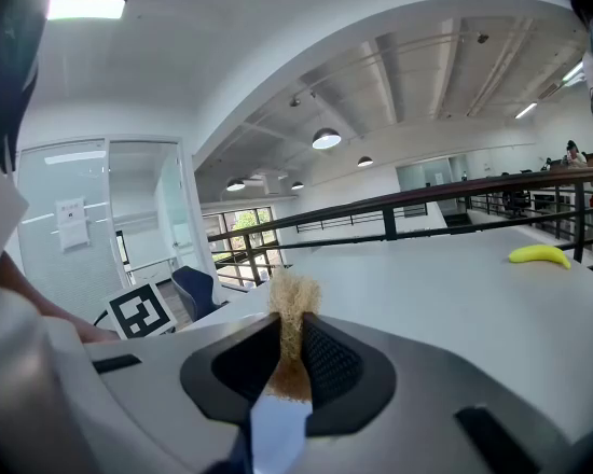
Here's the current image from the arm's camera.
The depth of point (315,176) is 7200 millimeters.
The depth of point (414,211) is 5416 millimeters.
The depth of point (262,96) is 1263 millimeters.
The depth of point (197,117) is 1849 millimeters.
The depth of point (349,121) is 4472 millimeters.
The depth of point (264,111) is 3217 millimeters.
